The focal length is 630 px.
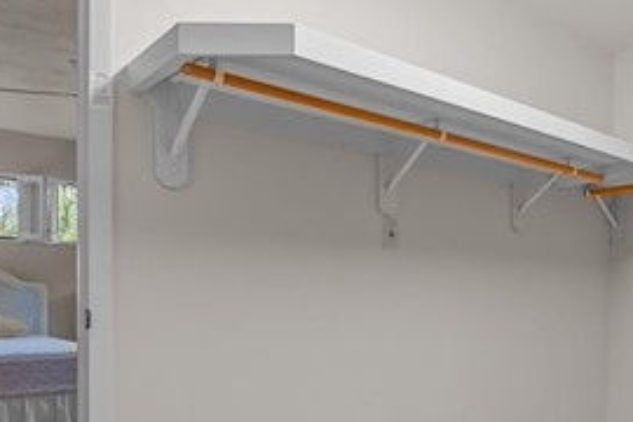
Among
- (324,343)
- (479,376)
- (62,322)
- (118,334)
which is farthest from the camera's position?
(62,322)

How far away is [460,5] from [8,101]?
14.1 ft

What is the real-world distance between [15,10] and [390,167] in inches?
96.2

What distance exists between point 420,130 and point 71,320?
574 centimetres

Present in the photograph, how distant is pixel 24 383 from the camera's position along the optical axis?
4662 millimetres

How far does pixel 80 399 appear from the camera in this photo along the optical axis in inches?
77.4

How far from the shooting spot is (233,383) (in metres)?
2.18

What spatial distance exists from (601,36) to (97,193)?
2839mm

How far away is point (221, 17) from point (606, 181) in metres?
1.95

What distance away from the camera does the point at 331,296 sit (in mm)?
2433

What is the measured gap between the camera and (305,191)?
7.99ft

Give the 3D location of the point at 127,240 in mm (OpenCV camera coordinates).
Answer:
(-540, 108, 2090)

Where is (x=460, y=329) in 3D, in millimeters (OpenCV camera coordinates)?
(669, 546, 2782)

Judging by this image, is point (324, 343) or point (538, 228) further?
point (538, 228)

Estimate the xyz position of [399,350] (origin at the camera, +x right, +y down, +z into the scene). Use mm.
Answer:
(357, 589, 2574)

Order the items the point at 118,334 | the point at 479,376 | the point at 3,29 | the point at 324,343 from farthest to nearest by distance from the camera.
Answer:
the point at 3,29 > the point at 479,376 > the point at 324,343 > the point at 118,334

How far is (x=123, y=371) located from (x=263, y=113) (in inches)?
38.0

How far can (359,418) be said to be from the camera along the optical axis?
7.97 feet

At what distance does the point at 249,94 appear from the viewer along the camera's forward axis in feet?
6.77

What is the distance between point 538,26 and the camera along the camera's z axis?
3335mm

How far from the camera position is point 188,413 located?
82.4 inches

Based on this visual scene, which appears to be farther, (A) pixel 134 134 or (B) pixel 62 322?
(B) pixel 62 322

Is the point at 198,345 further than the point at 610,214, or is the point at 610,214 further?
the point at 610,214
